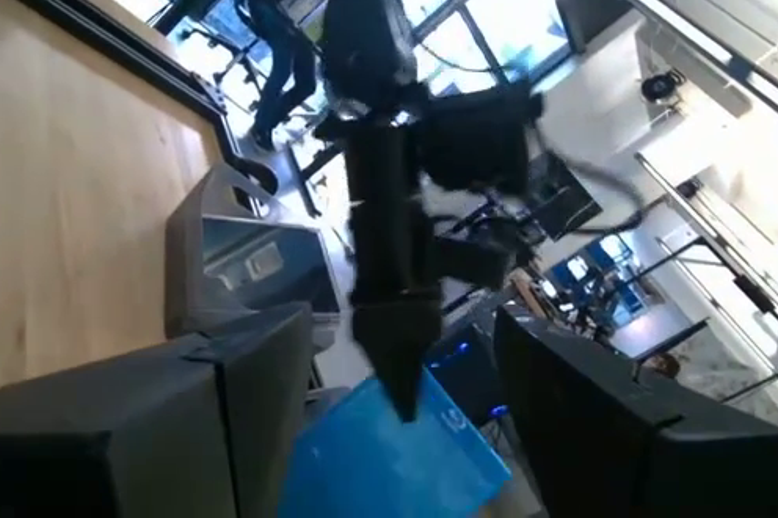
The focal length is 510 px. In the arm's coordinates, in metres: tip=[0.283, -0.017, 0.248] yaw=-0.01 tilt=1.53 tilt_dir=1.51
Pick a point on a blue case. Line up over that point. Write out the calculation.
Blue case: at (378, 465)
Spot straight below the gripper: below the picture
Gap right in the picture ~ 0.186 m
Gap up in the picture ~ 0.187 m
Picture right, in the arm's axes = (cos(yaw), sin(yaw)) = (cos(-0.01), sin(-0.01)) = (1.000, -0.010)
Picture up, in the arm's axes = (-sin(yaw), cos(yaw)) = (0.010, 1.000)
Move = gap right * picture right + gap up * picture up = 0.186 * (1.000, -0.010) + 0.187 * (0.010, 1.000) = (0.188, 0.185) m
Goal = tip + move = (0.283, -0.017) + (0.188, 0.185) = (0.471, 0.168) m
Distance to move = sqrt(0.188**2 + 0.185**2) = 0.264 m
Lined up before the move (within 0.02 m)? 0.264 >= 0.02, so no
